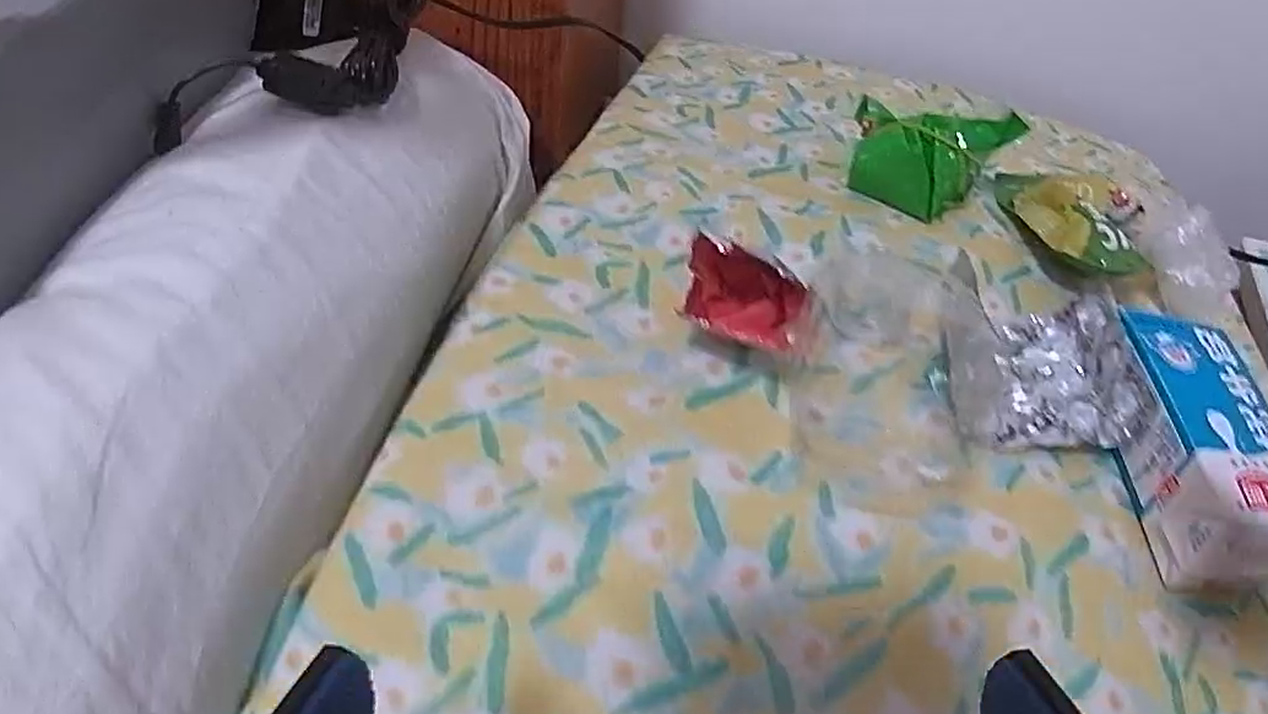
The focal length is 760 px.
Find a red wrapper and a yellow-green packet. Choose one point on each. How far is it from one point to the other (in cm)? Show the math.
Red wrapper: at (746, 291), depth ~ 25.6 cm
Yellow-green packet: at (1077, 225), depth ~ 31.7 cm
Difference in the image plane ~ 17.9 cm
Depth difference = 31.7 - 25.6 = 6.1 cm
Distance = sqrt(difference in the image plane**2 + depth difference**2) = sqrt(17.9**2 + 6.1**2) = 18.9 cm
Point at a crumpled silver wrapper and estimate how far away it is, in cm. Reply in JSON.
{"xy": [1051, 384], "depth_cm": 27.0}
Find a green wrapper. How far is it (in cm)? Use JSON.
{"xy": [921, 149], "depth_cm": 32.9}
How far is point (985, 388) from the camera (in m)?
0.272
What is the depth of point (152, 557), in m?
0.160
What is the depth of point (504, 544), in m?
0.209
